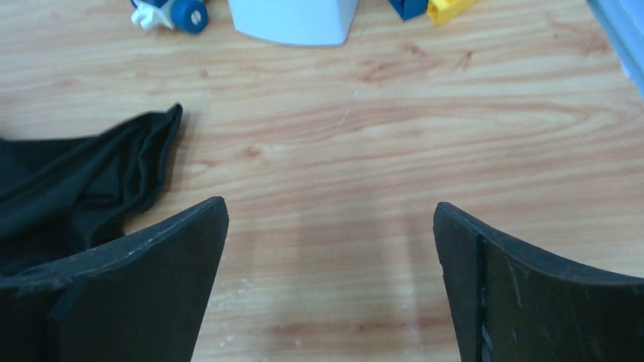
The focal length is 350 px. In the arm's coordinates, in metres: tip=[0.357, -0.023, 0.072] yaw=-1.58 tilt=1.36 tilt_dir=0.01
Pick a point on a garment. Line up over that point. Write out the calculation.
Garment: at (78, 182)
Where the gripper would land: (342, 243)
Offset right in the picture ≈ -0.151 m
Offset up in the picture ≈ 0.030 m
Picture right, in the arm's axes = (cos(yaw), sin(yaw)) = (cos(-1.58), sin(-1.58)) = (-0.009, -1.000)
Picture up, in the arm's axes = (-sin(yaw), cos(yaw)) = (1.000, -0.009)
Move = offset right × picture right + offset up × picture up = -0.151 × (-0.009, -1.000) + 0.030 × (1.000, -0.009) = (0.031, 0.151) m
Target = tip + move = (0.357, -0.023) + (0.031, 0.151) = (0.388, 0.128) m
Length of the move = √(0.031² + 0.151²) = 0.154 m
Lined up to begin with (within 0.02 m)? 0.154 ≥ 0.02, so no
